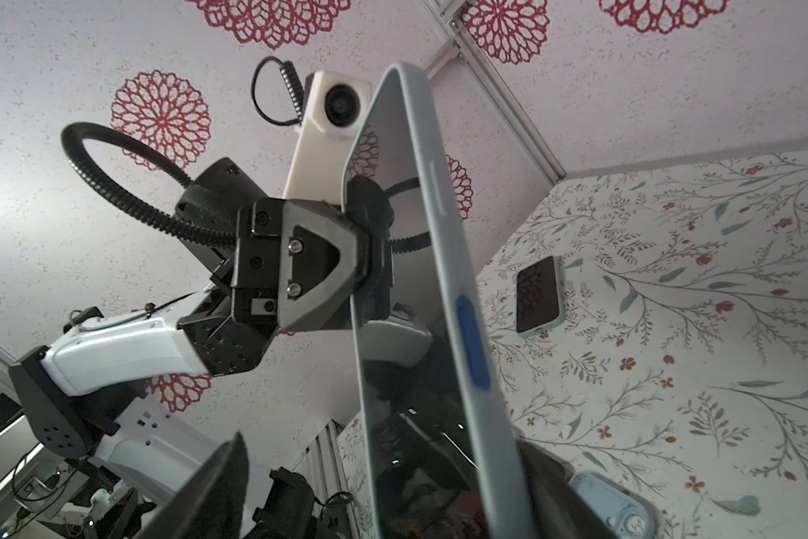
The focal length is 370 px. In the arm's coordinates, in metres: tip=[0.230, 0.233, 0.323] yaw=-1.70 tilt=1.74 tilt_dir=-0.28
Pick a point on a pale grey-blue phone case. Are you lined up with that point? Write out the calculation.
Pale grey-blue phone case: pixel (448, 272)
Going straight down, the gripper lands at: (437, 525)
Offset right in the image ≈ 0.044 m
Offset up in the image ≈ 0.013 m
Image right, in the arm's axes = (cos(yaw), sin(yaw)) = (cos(-1.70), sin(-1.70)) = (-0.129, -0.992)
Image up, in the arm's axes = (-sin(yaw), cos(yaw)) = (0.992, -0.129)
Move = offset right · image right + offset up · image up = 0.044 · (-0.129, -0.992) + 0.013 · (0.992, -0.129) = (0.007, -0.045) m
Target = tip + move = (0.230, 0.233) + (0.007, -0.045) = (0.237, 0.188) m
Distance to move = √(0.007² + (-0.045)²) = 0.046 m
Lined up (within 0.02 m)? 0.046 ≥ 0.02, so no
